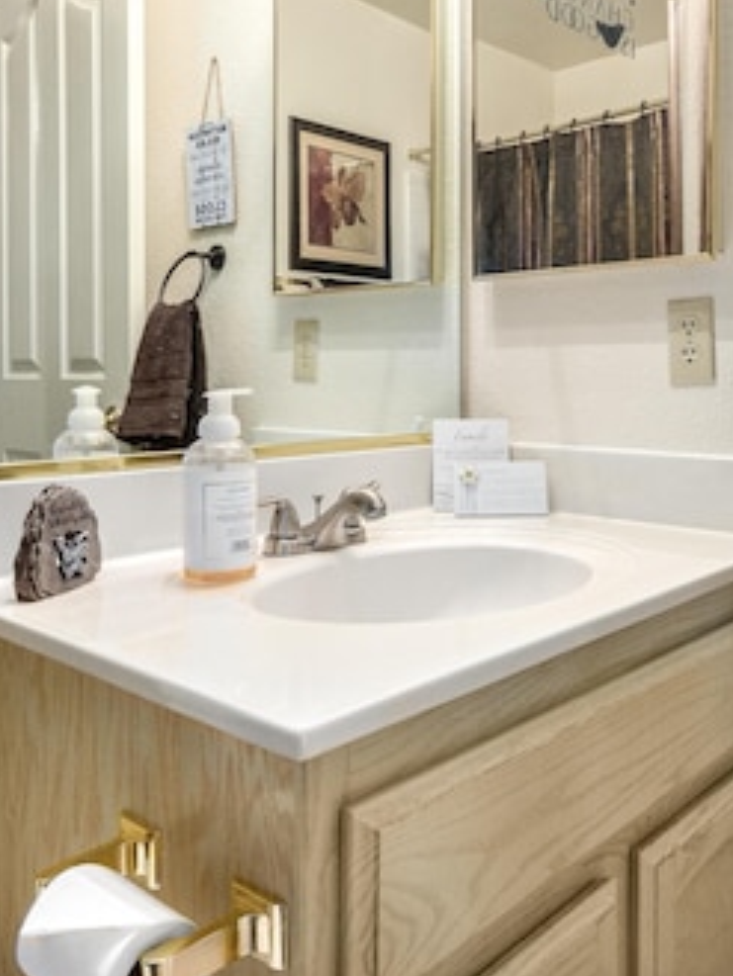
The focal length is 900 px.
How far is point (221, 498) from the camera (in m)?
0.92
